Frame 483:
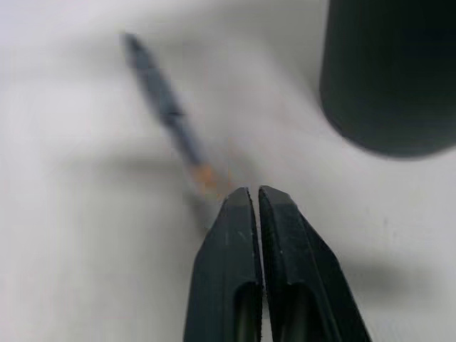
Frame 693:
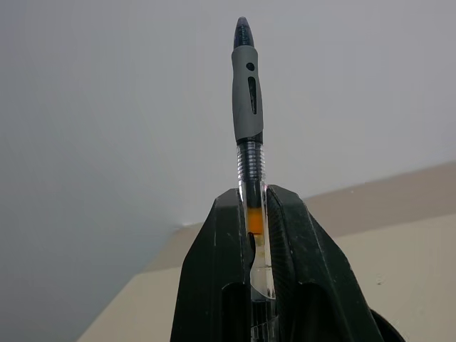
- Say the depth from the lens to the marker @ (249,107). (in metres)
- 0.108 metres.
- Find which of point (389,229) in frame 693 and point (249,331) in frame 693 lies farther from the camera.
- Point (389,229) in frame 693.
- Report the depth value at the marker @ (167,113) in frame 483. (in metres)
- 0.136 metres.
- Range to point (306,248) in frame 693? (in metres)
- 0.064 metres.
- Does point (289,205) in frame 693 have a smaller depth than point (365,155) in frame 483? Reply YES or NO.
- YES.
